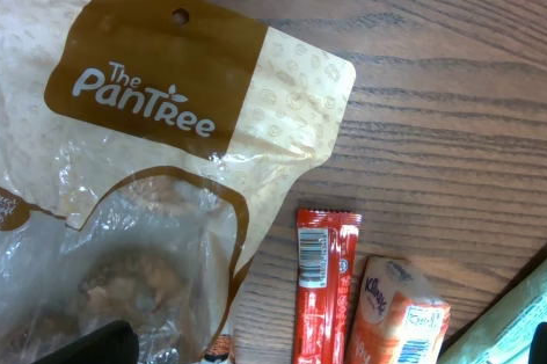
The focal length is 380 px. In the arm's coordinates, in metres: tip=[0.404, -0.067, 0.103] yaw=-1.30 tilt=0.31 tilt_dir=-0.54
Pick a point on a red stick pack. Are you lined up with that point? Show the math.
Red stick pack: at (326, 227)
Going straight down, the gripper lands at: (279, 224)
Offset right in the picture: about 0.023 m
Offset up in the picture: about -0.001 m
Picture right, in the arm's axes = (cos(yaw), sin(yaw)) = (cos(-1.30), sin(-1.30)) = (0.267, -0.964)
Picture up, in the arm's axes = (-sin(yaw), cos(yaw)) = (0.964, 0.267)
Move = offset right * picture right + offset up * picture up = 0.023 * (0.267, -0.964) + (-0.001) * (0.964, 0.267) = (0.005, -0.022) m
New position = tip + move = (0.404, -0.067) + (0.005, -0.022) = (0.409, -0.089) m
Length of the move = sqrt(0.005^2 + (-0.022)^2) = 0.023 m
Lined up (within 0.02 m)? 0.023 >= 0.02, so no
